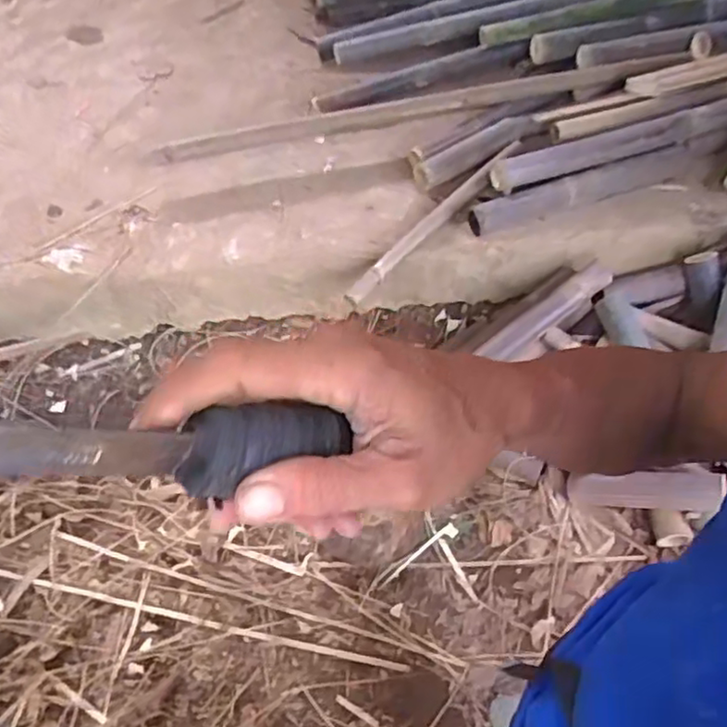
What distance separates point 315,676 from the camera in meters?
1.339

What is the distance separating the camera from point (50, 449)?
1747mm

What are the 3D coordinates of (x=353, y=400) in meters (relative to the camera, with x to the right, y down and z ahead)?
(-0.004, 0.014, 0.249)

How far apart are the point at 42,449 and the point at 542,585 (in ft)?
4.284

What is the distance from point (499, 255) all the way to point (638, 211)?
0.373 metres

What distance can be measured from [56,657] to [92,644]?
0.244 feet

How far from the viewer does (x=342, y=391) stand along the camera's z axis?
247 mm

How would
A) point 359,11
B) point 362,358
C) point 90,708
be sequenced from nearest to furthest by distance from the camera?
point 362,358, point 90,708, point 359,11

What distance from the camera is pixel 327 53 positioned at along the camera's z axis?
200.2 centimetres

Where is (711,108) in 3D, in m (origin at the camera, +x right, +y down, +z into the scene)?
(0.894, -0.653, 1.679)

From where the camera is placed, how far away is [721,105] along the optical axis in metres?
1.698

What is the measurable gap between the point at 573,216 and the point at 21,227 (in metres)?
1.418

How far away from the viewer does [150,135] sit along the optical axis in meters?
1.932

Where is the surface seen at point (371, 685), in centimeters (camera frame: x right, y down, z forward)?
(1.6, 65.9, 132.3)

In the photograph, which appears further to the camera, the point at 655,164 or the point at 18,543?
the point at 655,164

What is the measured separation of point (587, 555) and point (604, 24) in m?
1.488

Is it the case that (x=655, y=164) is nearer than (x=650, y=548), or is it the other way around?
(x=650, y=548)

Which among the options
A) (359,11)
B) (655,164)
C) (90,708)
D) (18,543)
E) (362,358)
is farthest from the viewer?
(359,11)

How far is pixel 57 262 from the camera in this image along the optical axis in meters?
1.653

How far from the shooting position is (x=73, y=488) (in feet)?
5.288

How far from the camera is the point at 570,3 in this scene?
196.1 cm

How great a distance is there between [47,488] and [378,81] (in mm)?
1396

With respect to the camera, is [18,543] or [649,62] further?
[649,62]
